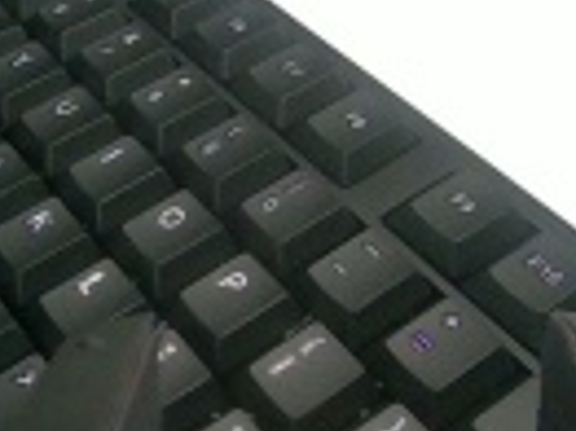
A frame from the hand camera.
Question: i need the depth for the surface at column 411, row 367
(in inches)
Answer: 5.6 in.

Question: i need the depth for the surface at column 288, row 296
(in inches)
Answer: 6.0 in.

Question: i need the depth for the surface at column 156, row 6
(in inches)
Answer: 8.3 in.

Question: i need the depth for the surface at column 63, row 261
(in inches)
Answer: 6.4 in.

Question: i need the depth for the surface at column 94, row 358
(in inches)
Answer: 3.6 in.

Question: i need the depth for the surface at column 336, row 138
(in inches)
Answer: 7.0 in.

